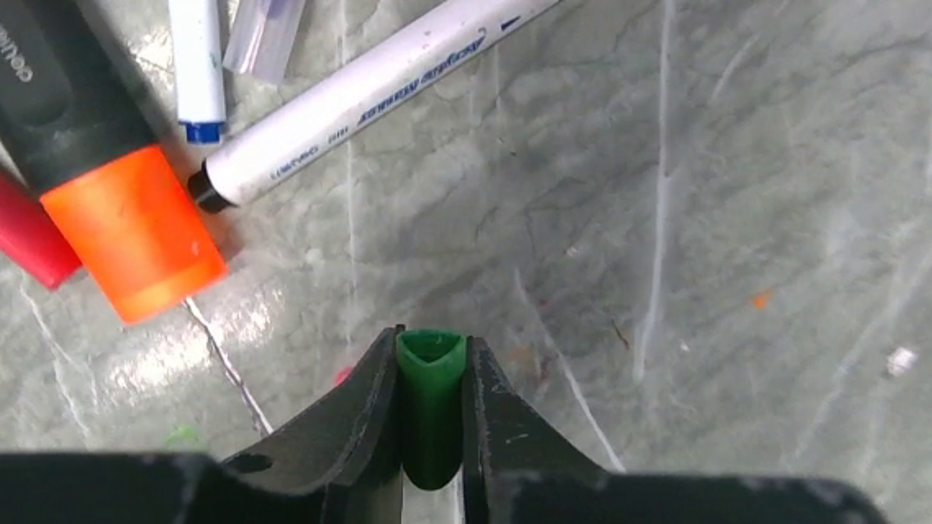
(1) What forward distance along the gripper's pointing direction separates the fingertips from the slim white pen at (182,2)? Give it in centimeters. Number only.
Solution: 4.3
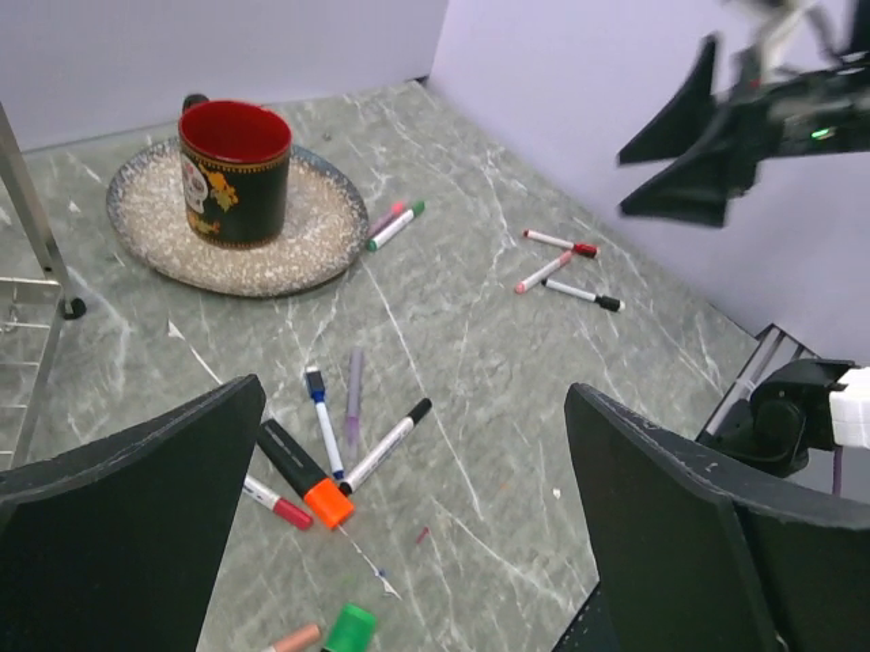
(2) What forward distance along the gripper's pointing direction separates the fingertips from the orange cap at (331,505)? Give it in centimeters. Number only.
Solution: 7.5
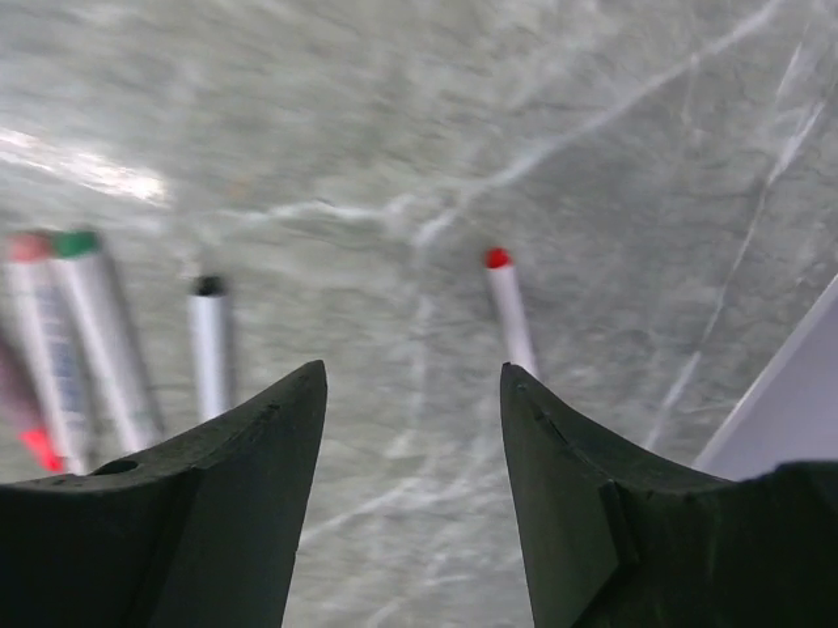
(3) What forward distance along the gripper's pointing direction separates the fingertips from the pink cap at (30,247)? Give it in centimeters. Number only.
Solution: 4.7
